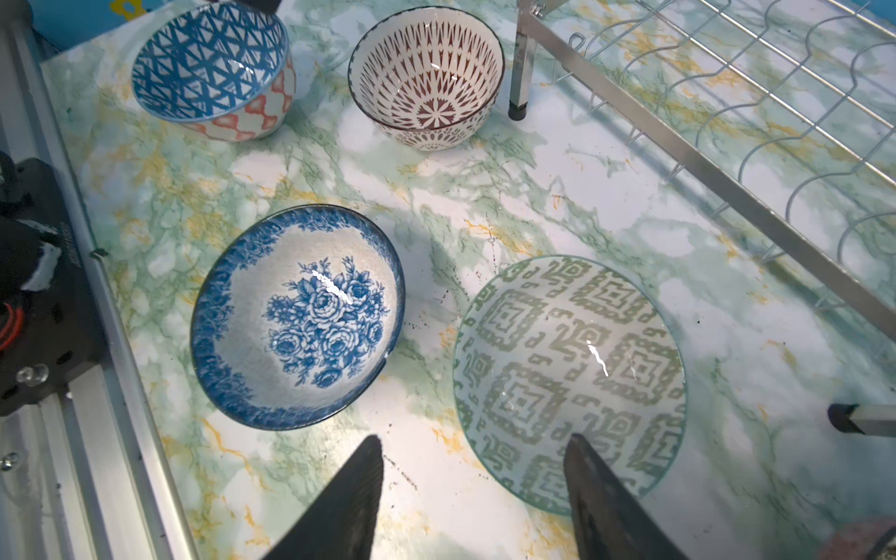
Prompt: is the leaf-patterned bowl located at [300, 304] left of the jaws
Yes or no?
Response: Yes.

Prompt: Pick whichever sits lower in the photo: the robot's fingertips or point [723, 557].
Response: Point [723, 557].

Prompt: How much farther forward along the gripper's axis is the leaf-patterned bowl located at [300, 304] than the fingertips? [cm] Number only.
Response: 12.3

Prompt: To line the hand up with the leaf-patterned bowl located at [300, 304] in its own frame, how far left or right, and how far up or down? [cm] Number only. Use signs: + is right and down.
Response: (-11.7, 2.7)

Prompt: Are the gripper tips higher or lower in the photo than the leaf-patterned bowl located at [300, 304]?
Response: Lower.

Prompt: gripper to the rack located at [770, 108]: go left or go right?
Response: right

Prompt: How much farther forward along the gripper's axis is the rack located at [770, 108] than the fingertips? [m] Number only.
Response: 0.260

